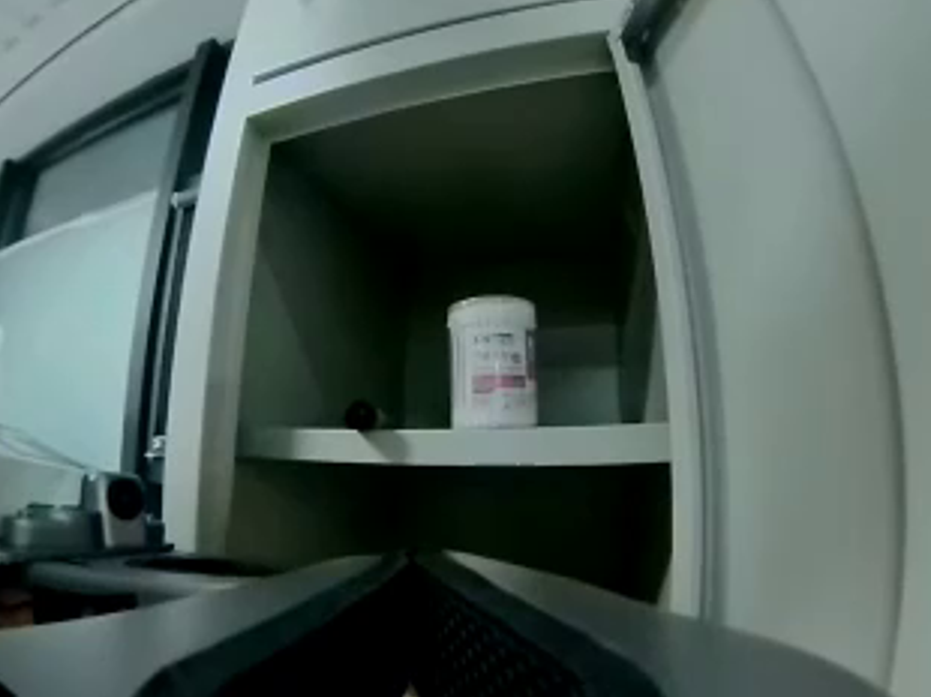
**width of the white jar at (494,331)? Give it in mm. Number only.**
47

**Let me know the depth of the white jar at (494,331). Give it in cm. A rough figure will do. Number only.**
26

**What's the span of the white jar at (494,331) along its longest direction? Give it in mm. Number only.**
75

